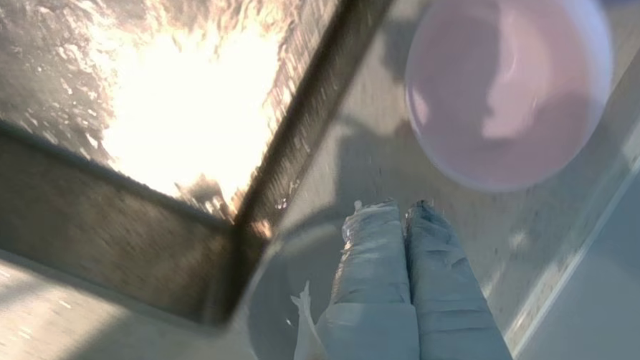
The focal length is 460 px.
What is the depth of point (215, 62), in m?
0.481
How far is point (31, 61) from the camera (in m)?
0.453
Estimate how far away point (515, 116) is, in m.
0.292
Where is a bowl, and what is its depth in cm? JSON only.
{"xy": [508, 81], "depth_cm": 28.9}
